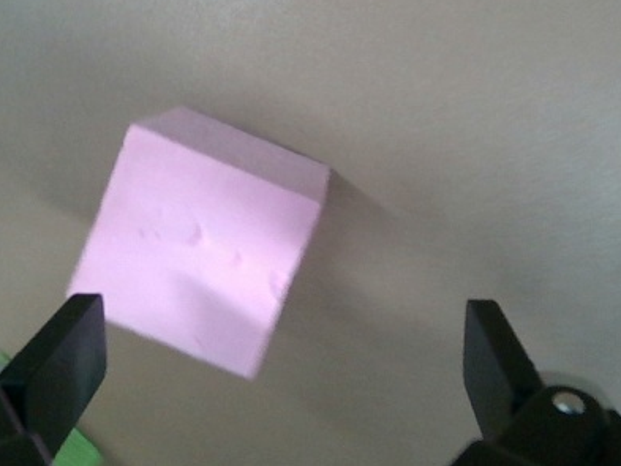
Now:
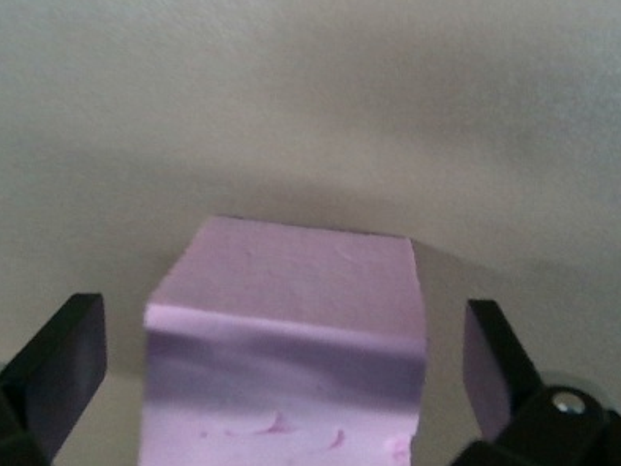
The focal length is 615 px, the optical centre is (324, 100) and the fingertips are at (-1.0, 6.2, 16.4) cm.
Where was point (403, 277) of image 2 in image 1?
[315, 177]
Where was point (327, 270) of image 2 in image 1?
[262, 156]
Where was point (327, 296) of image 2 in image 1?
[257, 164]
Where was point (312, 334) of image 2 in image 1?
[240, 176]
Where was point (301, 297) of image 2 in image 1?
[238, 159]
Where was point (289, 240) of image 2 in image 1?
[238, 137]
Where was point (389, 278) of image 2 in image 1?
[305, 174]
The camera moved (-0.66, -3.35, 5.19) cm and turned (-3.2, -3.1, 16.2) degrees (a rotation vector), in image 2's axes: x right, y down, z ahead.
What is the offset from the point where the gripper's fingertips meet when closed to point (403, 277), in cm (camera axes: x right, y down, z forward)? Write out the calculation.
In image 1: (315, 177)
Lens distortion: small
With the camera's turn undone = (315, 177) rotated by (3.2, 3.1, -16.2) degrees = (365, 138)
Disparity in y = 138 - 277 = -139 px
Pixels from centre = 138 - 100 = 38 px
Depth = (focal length * move down - pixels from centre * move ahead) / disparity = (615 * (-3.35) - 38 * 5.19) / (-139) = (-2060.25 - 197.22) / (-139) = -2257.47 / (-139) = 16.2 cm
Right of the camera = (x - centre x) * depth / focal length = (403 - 324) * 16.2 / 615 = 2.1 cm
Down from the camera = (y - centre y) * depth / focal length = (277 - 100) * 16.2 / 615 = 4.7 cm
From the fingertips = (right, down, depth) - fingertips = (2.1, 4.7, 16.2) - (-1.0, 6.2, 16.4) = (3.1, -1.5, -0.2) cm
If I closed now, would that point be between the fingertips? maybe
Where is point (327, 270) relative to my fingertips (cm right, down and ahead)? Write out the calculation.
In image 1: (262, 156)
Lens distortion: small
With the camera's turn undone = (262, 156) rotated by (3.2, 3.1, -16.2) degrees = (308, 132)
Disparity in y = 132 - 270 = -138 px
Pixels from centre = 132 - 100 = 32 px
Depth = (focal length * move down - pixels from centre * move ahead) / disparity = (615 * (-3.35) - 32 * 5.19) / (-138) = (-2060.25 - 166.08) / (-138) = -2226.33 / (-138) = 16.1 cm
Right of the camera = (x - centre x) * depth / focal length = (327 - 324) * 16.1 / 615 = 0.1 cm
Down from the camera = (y - centre y) * depth / focal length = (270 - 100) * 16.1 / 615 = 4.5 cm
From the fingertips = (right, down, depth) - fingertips = (0.1, 4.5, 16.1) - (-1.0, 6.2, 16.4) = (1.1, -1.7, -0.3) cm
If I closed now, would that point be between the fingertips? maybe
